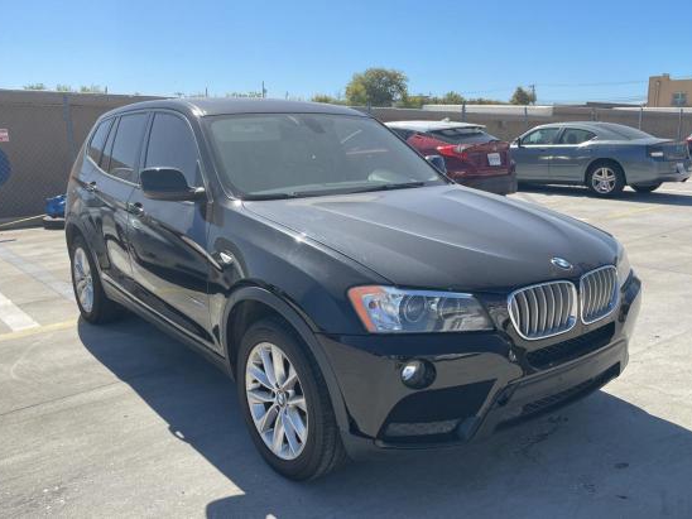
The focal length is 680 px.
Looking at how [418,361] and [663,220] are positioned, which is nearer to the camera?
[418,361]

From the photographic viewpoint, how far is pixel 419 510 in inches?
114

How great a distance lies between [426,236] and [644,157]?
10.9 m

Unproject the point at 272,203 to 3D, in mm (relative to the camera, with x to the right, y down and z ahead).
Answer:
(-376, -283, 3474)

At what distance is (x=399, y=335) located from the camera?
8.55 ft

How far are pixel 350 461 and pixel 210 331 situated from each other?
3.45 feet

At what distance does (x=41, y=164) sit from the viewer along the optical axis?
11826 millimetres

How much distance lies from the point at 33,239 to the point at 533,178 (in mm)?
9788

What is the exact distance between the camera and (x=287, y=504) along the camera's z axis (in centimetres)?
296

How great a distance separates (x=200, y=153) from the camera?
12.4ft

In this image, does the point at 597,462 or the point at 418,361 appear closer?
the point at 418,361

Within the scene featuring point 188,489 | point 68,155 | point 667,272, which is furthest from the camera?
point 68,155

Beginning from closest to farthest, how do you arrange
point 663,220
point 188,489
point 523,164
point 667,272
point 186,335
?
1. point 188,489
2. point 186,335
3. point 667,272
4. point 663,220
5. point 523,164

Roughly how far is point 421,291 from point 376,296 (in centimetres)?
18

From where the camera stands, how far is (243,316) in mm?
3260

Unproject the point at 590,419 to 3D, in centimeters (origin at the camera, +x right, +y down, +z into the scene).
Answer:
(133, 87, 365)

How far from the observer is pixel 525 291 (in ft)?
9.06

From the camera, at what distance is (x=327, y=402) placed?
9.16ft

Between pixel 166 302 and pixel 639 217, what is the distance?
343 inches

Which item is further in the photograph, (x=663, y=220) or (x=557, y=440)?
(x=663, y=220)

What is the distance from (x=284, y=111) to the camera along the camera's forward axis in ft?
14.3

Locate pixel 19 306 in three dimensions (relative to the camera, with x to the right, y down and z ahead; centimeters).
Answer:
(-296, 42, 624)

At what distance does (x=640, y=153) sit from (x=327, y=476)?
444 inches
